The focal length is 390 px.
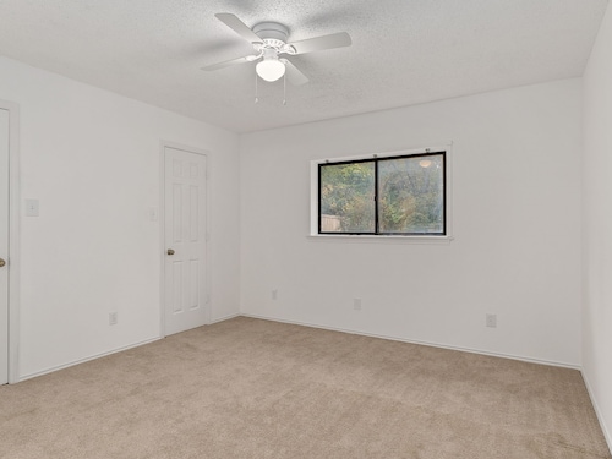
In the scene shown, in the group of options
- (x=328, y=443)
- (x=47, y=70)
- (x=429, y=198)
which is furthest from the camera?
(x=429, y=198)

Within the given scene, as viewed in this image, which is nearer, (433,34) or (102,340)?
(433,34)

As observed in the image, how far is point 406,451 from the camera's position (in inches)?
85.1

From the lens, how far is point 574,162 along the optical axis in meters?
3.51

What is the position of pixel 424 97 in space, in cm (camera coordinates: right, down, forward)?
(115, -130, 395)

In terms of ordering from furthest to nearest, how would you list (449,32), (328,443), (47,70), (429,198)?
(429,198) > (47,70) > (449,32) > (328,443)

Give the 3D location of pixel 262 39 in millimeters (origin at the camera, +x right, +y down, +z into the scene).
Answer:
(-283, -1219, 2523)

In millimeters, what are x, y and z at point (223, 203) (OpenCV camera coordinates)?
(-1097, -338, 5135)

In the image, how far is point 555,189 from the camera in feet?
11.8

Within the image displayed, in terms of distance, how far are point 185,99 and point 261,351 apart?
2649 mm

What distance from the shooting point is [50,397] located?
8.84ft

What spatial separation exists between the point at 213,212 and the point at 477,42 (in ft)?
11.1

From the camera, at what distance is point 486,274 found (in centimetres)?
387

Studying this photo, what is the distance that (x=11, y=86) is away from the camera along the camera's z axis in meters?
2.96

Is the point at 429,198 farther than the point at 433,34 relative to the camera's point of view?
Yes

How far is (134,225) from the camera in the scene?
13.0 feet

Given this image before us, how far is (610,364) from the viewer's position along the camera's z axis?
2.31 m

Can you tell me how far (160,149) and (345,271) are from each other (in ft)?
8.17

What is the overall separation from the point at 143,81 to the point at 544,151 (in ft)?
11.9

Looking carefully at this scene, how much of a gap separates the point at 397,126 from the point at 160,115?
8.45 ft

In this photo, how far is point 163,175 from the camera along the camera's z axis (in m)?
4.25

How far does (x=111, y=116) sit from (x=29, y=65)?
2.56ft

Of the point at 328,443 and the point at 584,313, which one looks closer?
the point at 328,443
